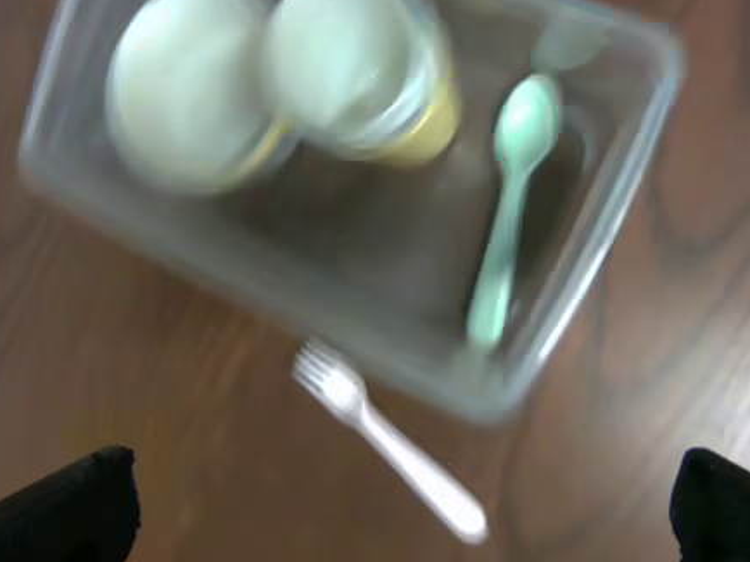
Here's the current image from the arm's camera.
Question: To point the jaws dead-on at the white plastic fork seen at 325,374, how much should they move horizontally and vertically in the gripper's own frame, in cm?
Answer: Move the gripper 5 cm to the left and 15 cm down.

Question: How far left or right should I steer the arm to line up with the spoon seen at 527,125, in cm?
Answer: Probably 8 cm to the right.

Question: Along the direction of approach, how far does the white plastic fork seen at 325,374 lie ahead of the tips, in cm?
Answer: It's 24 cm.

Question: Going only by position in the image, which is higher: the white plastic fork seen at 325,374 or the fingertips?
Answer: In the image, the white plastic fork seen at 325,374 appears higher than the fingertips.

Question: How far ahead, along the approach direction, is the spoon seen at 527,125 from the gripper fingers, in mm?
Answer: About 259 mm along the axis.

